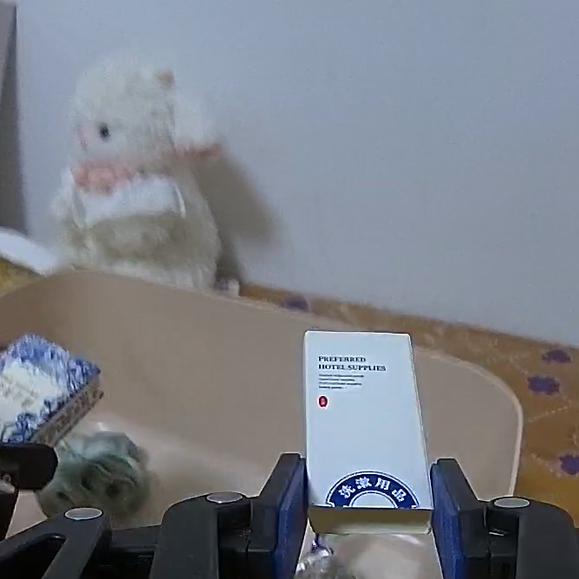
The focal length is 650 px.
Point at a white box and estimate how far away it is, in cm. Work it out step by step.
Location: (367, 450)
Edge pixels: (306, 433), (422, 430)
Span in pixels = √((422 − 306)² + (433 − 430)²) = 116 px
Real span ≈ 2.7 cm
Depth = focal length × real span / span in pixels = 650 × 2.7 / 116 = 15.1 cm
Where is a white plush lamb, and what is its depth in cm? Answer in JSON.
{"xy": [131, 211], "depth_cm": 49.6}
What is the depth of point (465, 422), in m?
0.32
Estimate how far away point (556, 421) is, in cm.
49.1
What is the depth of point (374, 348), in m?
0.17
